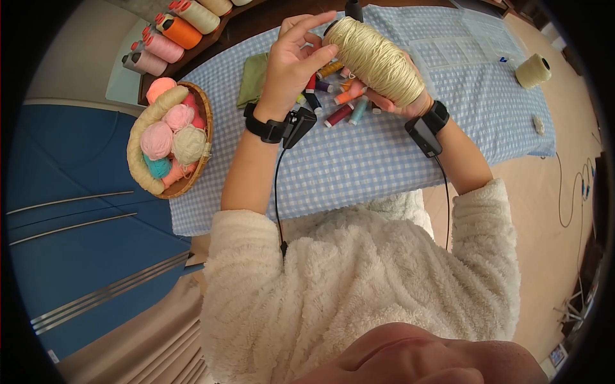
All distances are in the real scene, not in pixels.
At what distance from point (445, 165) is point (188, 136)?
472mm

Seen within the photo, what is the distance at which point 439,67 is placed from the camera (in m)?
0.270

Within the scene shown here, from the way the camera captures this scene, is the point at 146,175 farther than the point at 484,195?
Yes

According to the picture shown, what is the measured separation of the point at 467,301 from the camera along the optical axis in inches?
5.79

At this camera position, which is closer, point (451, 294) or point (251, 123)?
point (451, 294)

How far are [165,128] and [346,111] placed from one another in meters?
0.359

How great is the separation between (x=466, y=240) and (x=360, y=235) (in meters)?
0.195

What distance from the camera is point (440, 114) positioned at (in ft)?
0.765

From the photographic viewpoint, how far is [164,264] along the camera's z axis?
2.820 feet

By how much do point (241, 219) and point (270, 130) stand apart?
0.140 metres

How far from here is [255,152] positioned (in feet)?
0.862

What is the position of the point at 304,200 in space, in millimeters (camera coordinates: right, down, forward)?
(-8, -4, 376)

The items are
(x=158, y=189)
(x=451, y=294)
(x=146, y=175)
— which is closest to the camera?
(x=451, y=294)

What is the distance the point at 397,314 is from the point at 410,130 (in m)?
0.239

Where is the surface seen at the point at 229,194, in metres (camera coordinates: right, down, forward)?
(-0.130, -0.012, 0.308)

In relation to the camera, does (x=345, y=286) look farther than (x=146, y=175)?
No

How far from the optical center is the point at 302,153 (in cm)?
36.6

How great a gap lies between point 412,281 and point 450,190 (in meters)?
0.203

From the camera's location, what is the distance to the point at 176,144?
0.304 metres

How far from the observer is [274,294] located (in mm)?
202

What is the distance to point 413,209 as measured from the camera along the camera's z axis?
0.502 meters

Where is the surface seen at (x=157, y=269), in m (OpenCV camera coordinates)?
(-0.854, 0.382, 0.824)

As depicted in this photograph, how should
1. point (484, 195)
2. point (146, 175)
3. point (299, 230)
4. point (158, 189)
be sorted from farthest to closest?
point (299, 230)
point (158, 189)
point (146, 175)
point (484, 195)
